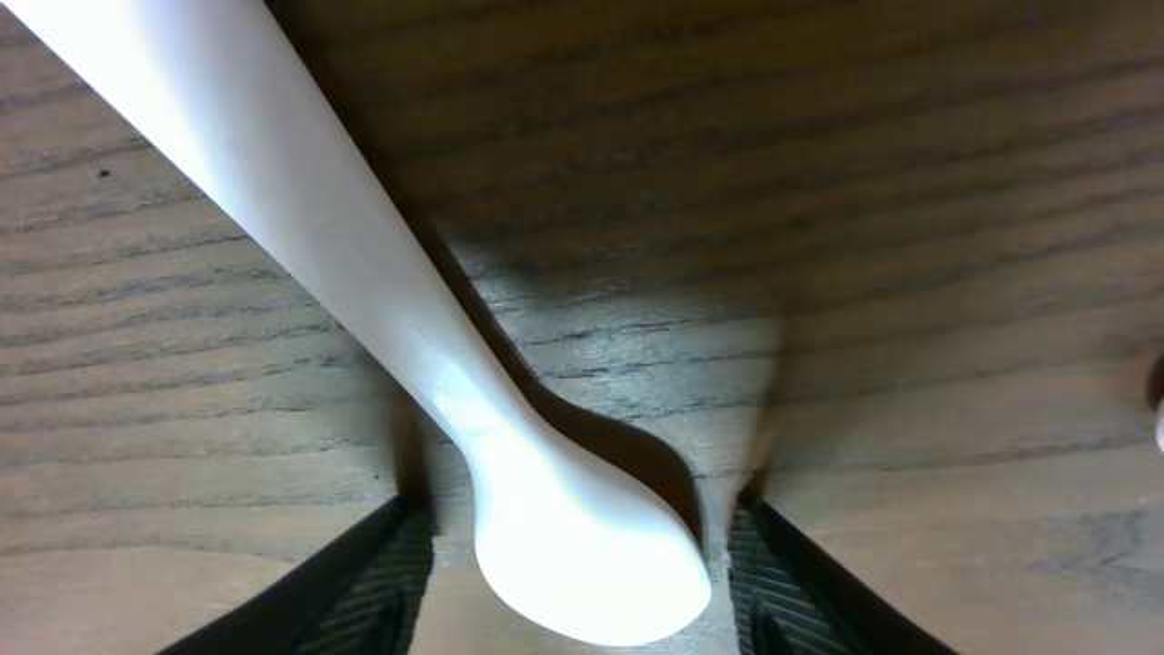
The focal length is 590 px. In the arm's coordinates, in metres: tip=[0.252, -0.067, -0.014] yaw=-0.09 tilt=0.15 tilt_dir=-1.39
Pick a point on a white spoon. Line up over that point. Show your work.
White spoon: pixel (588, 552)
Spot straight below the gripper: (575, 541)
Gap right in the picture: about 0.002 m
Gap up in the picture: about 0.000 m
Picture right, in the arm's axes = (cos(yaw), sin(yaw)) = (cos(-0.09), sin(-0.09)) = (0.996, -0.090)
Picture up, in the arm's axes = (-sin(yaw), cos(yaw)) = (0.090, 0.996)
Move = gap right * picture right + gap up * picture up = 0.002 * (0.996, -0.090) + 0.000 * (0.090, 0.996) = (0.002, 0.000) m
Target = tip + move = (0.252, -0.067) + (0.002, 0.000) = (0.254, -0.067) m
Length of the move = sqrt(0.002^2 + 0.000^2) = 0.002 m
Already lined up (within 0.02 m)? 0.002 < 0.02, so yes
